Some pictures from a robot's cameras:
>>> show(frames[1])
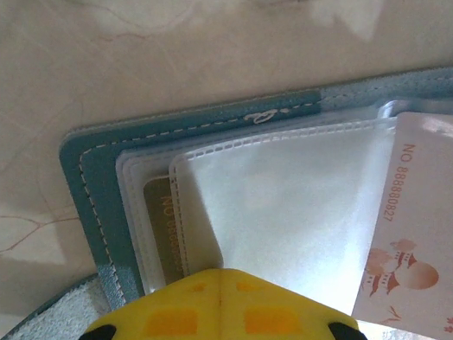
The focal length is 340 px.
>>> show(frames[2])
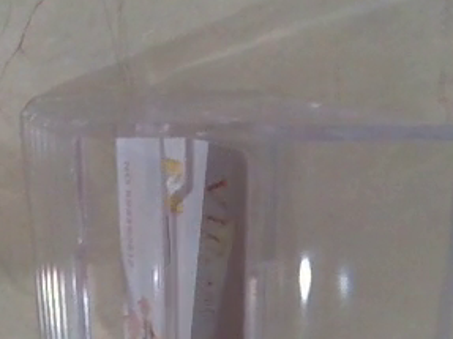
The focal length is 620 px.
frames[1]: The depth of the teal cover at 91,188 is three inches.
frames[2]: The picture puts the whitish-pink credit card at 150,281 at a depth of six inches.
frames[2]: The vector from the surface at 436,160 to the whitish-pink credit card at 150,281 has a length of three inches.
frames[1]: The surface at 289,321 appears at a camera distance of three inches.
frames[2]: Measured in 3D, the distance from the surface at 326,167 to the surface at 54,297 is three inches.
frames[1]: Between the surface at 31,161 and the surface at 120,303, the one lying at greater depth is the surface at 120,303.
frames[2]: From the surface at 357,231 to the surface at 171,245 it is two inches.
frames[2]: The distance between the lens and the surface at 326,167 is seven inches.
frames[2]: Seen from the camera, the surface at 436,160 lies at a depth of seven inches.
